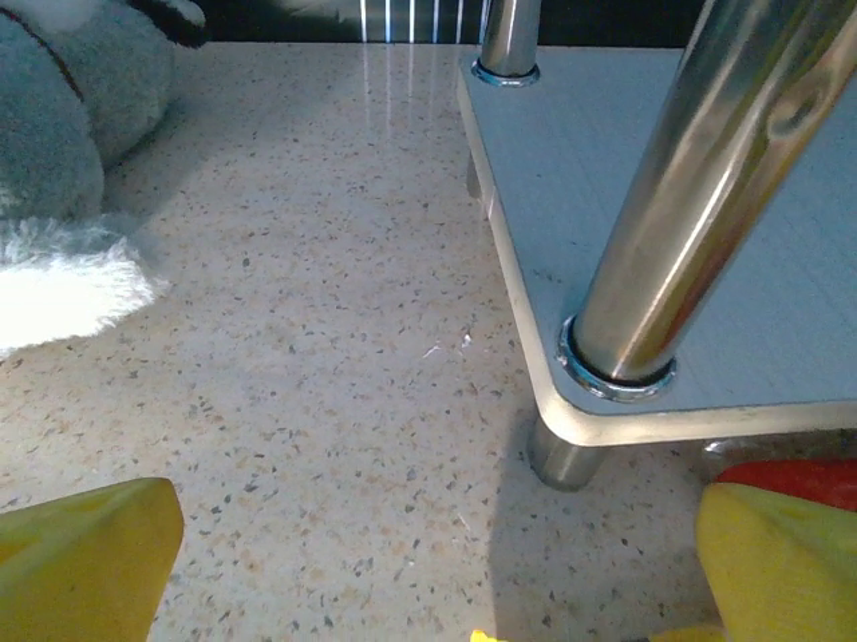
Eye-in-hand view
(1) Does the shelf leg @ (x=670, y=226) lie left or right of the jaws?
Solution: right
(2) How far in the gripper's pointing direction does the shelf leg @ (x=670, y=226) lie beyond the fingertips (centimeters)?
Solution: 3.0 centimeters
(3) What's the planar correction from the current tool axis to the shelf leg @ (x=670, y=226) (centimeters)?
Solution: right by 4.4 centimeters, up by 4.4 centimeters
